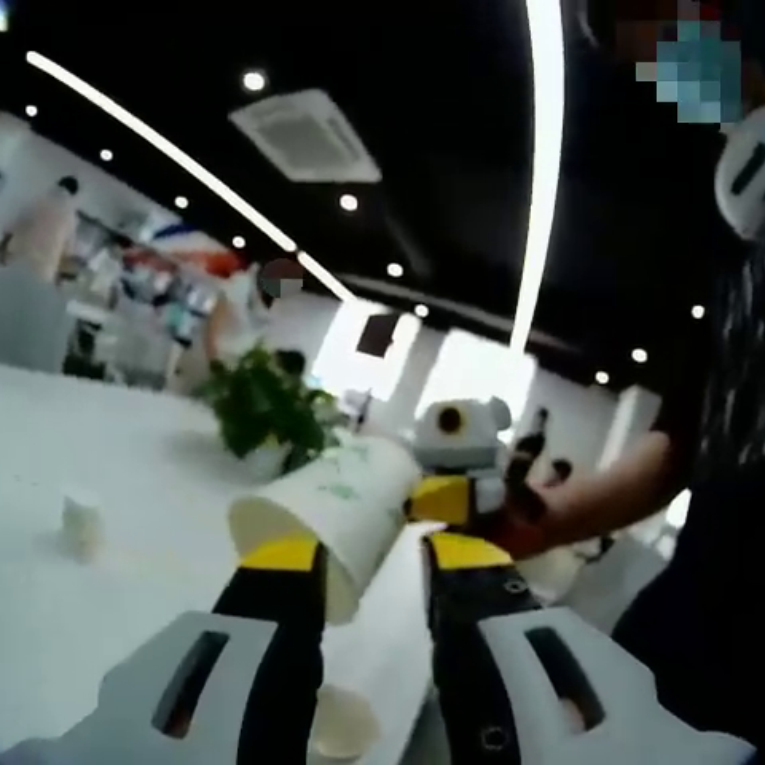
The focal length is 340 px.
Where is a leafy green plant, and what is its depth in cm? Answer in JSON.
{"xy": [262, 405], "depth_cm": 71.9}
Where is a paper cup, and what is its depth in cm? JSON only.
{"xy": [343, 498], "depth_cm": 13.2}
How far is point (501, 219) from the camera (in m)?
2.663
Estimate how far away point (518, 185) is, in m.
2.143
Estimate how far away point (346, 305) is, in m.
6.062
